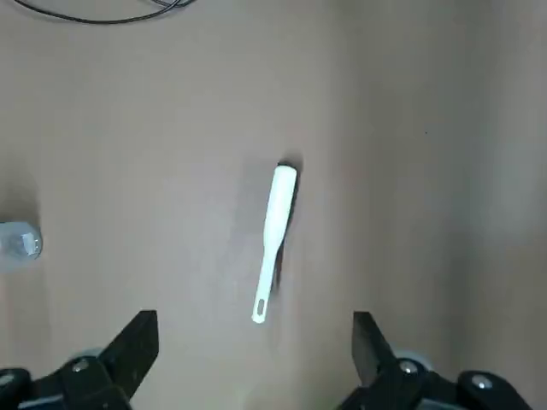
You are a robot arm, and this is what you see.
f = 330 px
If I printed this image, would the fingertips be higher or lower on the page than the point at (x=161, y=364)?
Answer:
higher
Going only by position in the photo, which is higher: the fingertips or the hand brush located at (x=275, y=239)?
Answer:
the hand brush located at (x=275, y=239)
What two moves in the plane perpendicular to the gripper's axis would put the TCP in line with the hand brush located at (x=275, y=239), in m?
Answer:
right 0.002m, down 0.059m
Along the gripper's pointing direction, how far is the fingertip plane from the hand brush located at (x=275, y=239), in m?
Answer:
0.441m
